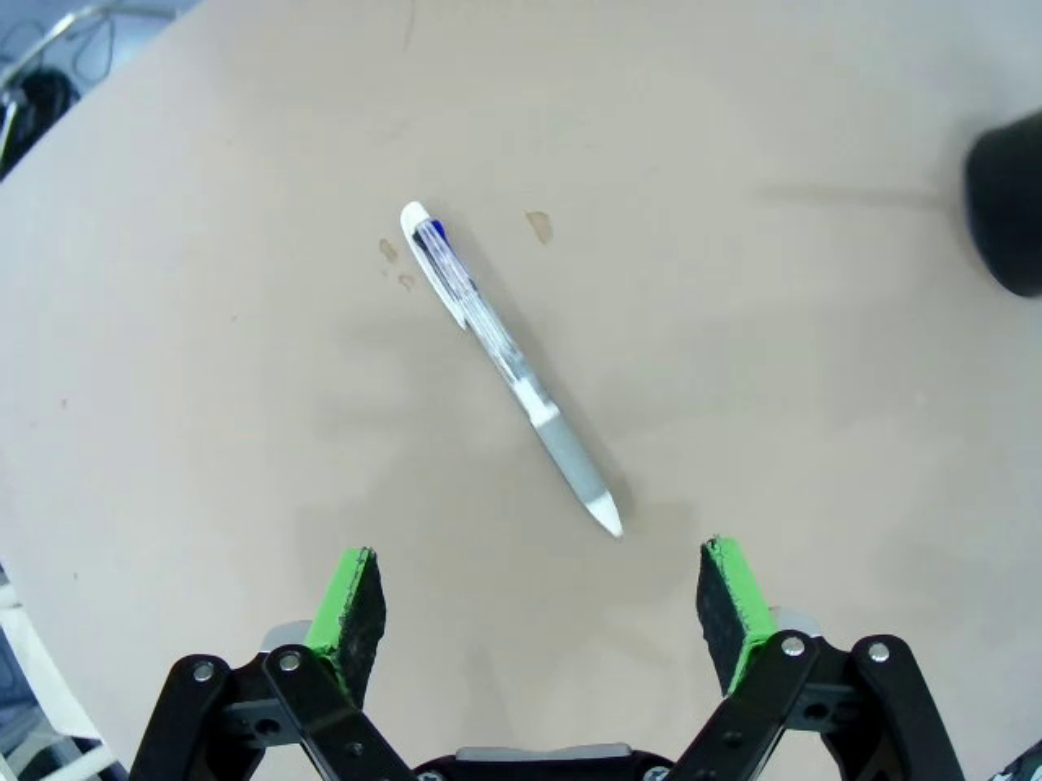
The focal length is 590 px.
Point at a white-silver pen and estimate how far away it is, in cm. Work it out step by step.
Location: (508, 366)
Endpoints: (406, 207), (617, 536)
Size in the image = sqrt((617 - 406)^2 + (536 - 207)^2) = 391 px
Physical size: about 14.0 cm
Distance from the camera = focal length * physical size / size in the image = 590 * 14.0 / 391 = 21.1 cm
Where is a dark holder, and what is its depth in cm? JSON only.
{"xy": [1011, 204], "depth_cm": 16.5}
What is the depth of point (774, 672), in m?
0.086
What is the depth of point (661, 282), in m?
0.203
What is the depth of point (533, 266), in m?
0.206
